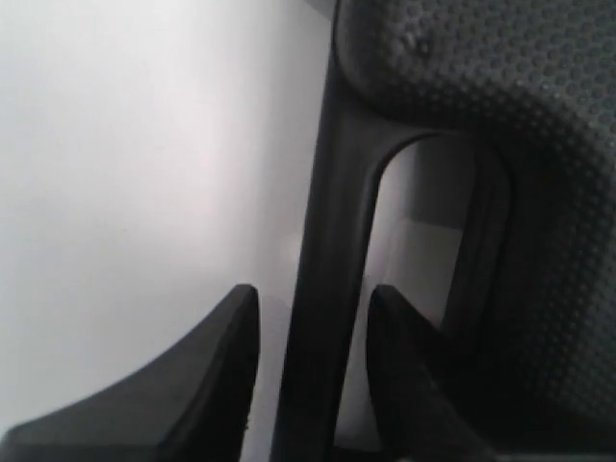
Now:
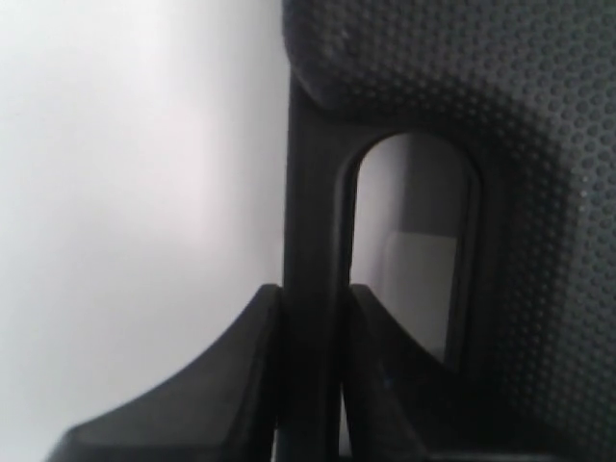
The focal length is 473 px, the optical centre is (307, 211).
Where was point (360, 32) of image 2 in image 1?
moved
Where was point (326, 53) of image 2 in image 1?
moved
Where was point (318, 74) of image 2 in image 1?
moved
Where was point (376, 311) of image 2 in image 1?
on the gripper
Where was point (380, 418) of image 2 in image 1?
on the gripper
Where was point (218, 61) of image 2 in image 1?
out of view
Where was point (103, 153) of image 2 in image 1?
out of view
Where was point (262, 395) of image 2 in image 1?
on the gripper
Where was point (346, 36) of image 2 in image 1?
moved
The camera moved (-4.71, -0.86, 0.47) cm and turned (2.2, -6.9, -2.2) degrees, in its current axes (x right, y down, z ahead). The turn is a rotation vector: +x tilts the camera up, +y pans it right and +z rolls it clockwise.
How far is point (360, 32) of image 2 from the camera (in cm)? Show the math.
Same point in image 1: it moved, so can't triangulate
Depth ≈ 7.4 cm
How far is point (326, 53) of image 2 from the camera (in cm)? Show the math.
Same point in image 1: it moved, so can't triangulate
Depth ≈ 7.5 cm
